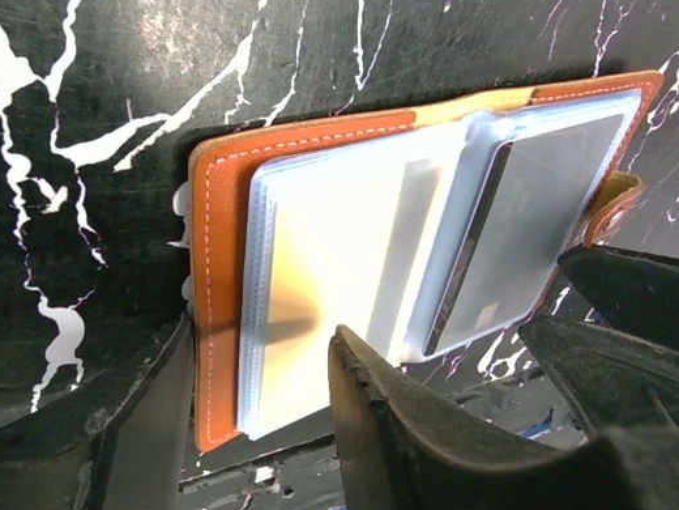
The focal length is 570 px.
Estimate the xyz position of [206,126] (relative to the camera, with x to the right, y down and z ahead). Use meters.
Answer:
(-0.027, -0.026, 0.114)

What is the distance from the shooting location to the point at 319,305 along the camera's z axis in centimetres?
15.6

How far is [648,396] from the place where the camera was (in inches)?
6.75

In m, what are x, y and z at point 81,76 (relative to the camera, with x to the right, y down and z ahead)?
(-0.045, -0.031, 0.093)

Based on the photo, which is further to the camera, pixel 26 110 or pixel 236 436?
pixel 236 436

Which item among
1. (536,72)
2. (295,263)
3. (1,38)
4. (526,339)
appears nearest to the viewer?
(1,38)

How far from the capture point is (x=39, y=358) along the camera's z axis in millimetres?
123

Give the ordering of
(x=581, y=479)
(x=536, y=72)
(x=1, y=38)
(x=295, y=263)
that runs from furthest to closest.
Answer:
(x=536, y=72) → (x=295, y=263) → (x=1, y=38) → (x=581, y=479)

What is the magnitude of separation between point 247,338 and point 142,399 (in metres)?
0.062

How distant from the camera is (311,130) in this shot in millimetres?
125

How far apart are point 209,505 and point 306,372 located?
9.1 cm

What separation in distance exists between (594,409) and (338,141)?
0.118m

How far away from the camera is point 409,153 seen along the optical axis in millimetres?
144

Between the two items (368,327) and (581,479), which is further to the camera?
(368,327)

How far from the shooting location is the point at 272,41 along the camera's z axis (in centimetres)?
11.1

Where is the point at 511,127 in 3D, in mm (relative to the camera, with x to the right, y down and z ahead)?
(45, -34, 157)

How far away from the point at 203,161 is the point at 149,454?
5.8 centimetres

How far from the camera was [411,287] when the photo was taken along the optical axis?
0.179 m

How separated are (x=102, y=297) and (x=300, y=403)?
8.0 cm

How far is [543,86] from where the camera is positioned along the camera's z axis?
0.547ft

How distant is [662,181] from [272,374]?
199mm

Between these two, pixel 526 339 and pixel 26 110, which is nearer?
pixel 26 110

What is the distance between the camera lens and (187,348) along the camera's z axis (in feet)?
0.405
